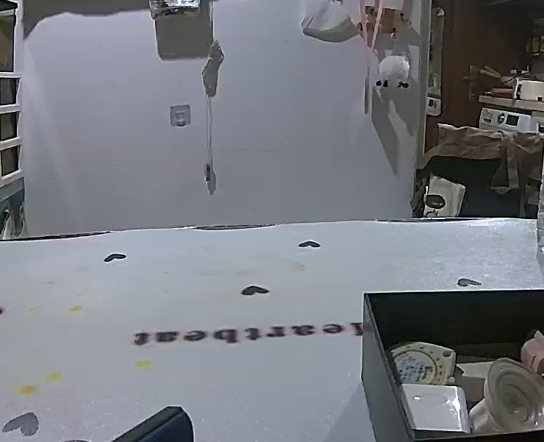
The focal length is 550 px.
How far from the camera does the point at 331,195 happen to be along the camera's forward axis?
1523mm

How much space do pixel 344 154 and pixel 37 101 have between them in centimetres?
87.7

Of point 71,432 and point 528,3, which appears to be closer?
point 71,432

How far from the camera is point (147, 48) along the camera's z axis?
1406 millimetres

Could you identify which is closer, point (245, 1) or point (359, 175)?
point (245, 1)

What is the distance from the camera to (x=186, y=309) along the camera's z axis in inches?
20.76

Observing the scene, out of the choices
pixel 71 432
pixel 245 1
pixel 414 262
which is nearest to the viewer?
pixel 71 432

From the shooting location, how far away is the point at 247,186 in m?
1.507

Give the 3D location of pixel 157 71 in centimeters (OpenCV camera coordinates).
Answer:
(-31.6, -40.1, 142.6)

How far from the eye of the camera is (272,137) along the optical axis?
1.485 meters

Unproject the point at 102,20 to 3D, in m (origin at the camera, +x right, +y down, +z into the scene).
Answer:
(-0.473, -0.545, 1.377)

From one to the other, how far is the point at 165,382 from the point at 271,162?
1143 mm

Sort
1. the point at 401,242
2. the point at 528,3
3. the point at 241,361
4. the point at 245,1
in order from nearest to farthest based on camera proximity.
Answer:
the point at 241,361, the point at 401,242, the point at 245,1, the point at 528,3

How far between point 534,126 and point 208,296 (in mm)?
2663

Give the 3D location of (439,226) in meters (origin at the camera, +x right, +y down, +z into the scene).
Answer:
(0.245, 0.007, 0.780)

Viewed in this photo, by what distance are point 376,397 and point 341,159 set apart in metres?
1.235

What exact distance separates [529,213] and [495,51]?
95.36 inches

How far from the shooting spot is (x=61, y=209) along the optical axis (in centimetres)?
148.7

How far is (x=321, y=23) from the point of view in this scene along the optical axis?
4.618 ft

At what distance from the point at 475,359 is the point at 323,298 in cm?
20.6

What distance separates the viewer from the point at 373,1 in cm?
138.9

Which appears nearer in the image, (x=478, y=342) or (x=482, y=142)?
(x=478, y=342)

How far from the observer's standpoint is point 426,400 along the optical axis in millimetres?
302
